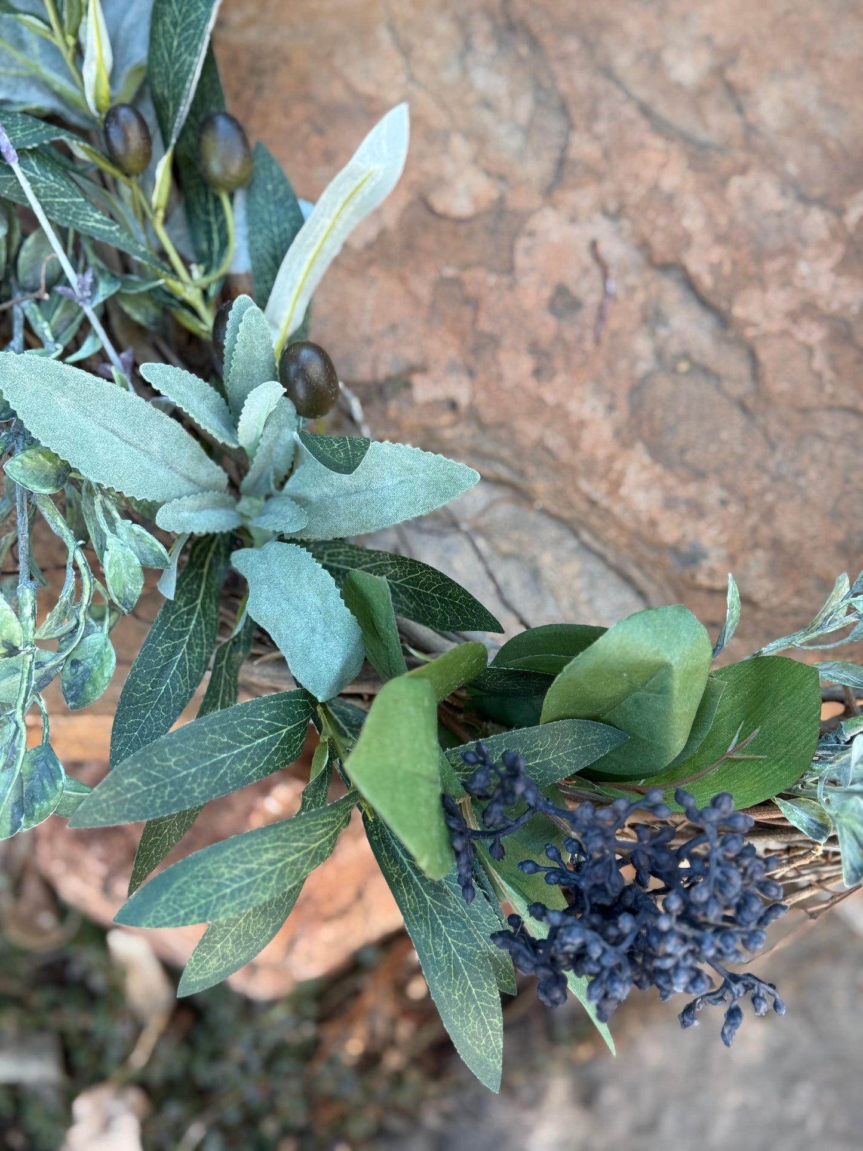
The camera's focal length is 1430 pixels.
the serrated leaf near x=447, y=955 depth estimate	35.5 centimeters.
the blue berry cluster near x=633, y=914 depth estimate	31.5 centimeters.
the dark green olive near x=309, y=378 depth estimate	39.4 centimeters.
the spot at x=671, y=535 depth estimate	49.9 centimeters.
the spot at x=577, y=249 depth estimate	49.8 centimeters.
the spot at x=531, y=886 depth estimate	36.4 centimeters.
